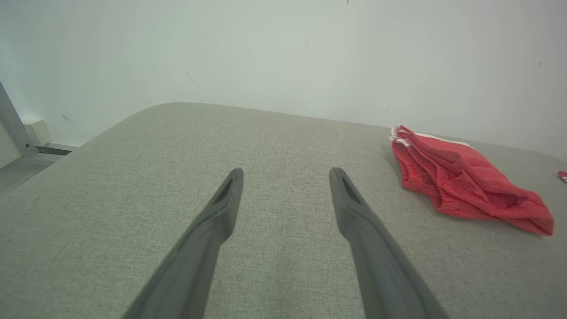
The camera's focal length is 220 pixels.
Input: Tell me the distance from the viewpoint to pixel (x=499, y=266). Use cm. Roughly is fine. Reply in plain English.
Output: The depth of pixel (x=499, y=266) is 21 cm.
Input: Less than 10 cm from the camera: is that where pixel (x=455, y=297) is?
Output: no
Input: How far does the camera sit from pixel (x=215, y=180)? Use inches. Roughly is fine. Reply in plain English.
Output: Looking through the camera, pixel (x=215, y=180) is about 10 in away.
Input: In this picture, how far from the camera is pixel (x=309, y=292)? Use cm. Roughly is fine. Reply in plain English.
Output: In this image, the depth of pixel (x=309, y=292) is roughly 18 cm.
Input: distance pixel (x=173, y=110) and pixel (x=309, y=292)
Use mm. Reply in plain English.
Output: Going straight from pixel (x=173, y=110) to pixel (x=309, y=292) covers 431 mm.
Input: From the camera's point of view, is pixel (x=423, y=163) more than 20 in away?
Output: no
